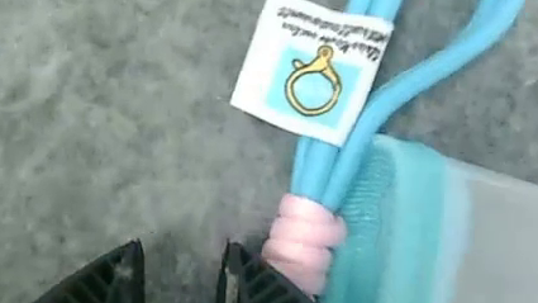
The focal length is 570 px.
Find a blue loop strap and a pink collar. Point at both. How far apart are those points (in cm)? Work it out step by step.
Blue loop strap: at (434, 20), depth ≈ 14.1 cm
Pink collar: at (301, 241), depth ≈ 12.4 cm
Difference in the image plane ≈ 6.3 cm
Depth difference = 14.1 - 12.4 = 1.7 cm
Total distance = sqrt(difference in the image plane^2 + depth difference^2) = sqrt(6.3^2 + 1.7^2) = 6.5 cm
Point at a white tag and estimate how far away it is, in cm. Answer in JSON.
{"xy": [310, 64], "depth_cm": 12.8}
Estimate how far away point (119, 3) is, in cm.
13.0
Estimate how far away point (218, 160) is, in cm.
13.3
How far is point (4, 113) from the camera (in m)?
0.13
